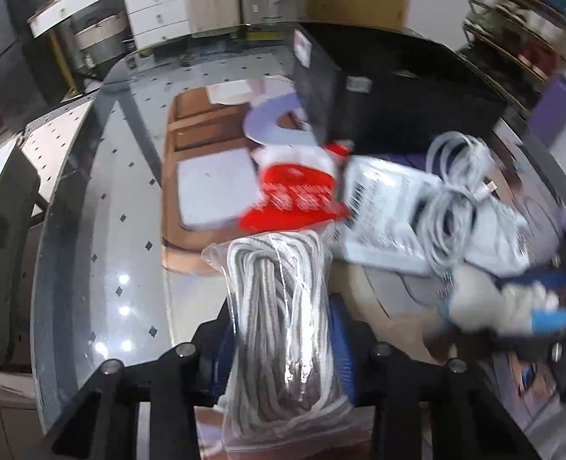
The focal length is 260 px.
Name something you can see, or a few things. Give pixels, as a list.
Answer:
- bagged rope (283, 324)

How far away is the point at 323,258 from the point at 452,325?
0.304 feet

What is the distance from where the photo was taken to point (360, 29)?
0.572ft

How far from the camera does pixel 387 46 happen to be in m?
0.19

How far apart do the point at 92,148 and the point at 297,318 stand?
28.2 centimetres

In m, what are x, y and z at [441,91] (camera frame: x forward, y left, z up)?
(0.135, -0.108, 0.095)

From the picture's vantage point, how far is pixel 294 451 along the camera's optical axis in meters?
0.09

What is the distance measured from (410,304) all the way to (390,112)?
0.400 ft

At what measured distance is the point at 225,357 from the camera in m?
0.08

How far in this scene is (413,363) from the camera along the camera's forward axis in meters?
0.07

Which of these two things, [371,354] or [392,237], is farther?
[392,237]

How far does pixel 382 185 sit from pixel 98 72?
1.92m

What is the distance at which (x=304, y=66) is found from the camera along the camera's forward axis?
18.0 cm

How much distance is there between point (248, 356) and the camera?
9.8 cm

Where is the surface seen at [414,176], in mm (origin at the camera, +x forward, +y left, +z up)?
(156, -88, 36)

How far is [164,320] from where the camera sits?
5.06 inches

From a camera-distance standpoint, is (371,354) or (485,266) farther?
(485,266)

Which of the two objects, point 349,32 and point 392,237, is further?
point 349,32
